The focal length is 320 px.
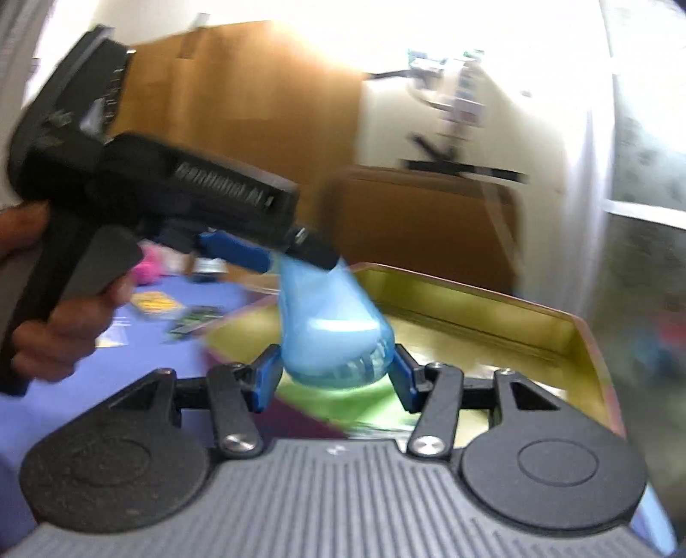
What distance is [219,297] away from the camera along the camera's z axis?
474 mm

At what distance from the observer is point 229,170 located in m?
0.096

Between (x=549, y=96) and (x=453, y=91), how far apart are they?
0.736 ft

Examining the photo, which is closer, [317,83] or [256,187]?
[256,187]

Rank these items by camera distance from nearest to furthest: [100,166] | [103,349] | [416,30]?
[100,166] → [103,349] → [416,30]

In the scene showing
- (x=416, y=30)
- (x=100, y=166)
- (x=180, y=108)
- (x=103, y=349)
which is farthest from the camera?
(x=180, y=108)

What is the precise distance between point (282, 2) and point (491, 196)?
56.1 cm

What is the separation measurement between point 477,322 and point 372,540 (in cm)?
39.9

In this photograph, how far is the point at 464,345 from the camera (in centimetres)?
36.5

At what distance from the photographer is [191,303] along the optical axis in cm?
44.0

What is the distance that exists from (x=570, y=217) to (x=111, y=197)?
64.6cm

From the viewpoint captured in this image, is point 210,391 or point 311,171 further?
point 311,171

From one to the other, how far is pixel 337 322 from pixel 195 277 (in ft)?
1.637

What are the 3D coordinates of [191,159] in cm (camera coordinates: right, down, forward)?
(-4.5, -3.7, 9.1)

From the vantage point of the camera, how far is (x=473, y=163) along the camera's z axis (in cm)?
50.5

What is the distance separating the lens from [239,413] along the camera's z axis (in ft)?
0.224

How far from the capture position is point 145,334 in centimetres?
32.1

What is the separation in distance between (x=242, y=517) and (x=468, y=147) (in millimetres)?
588

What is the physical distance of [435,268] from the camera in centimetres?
52.3

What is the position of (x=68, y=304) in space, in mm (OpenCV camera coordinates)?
(-102, 11, 92)

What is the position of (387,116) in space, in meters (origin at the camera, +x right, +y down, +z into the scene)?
(0.096, -0.277, 0.507)

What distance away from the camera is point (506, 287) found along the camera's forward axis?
51.7 centimetres

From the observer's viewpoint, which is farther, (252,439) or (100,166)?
(100,166)
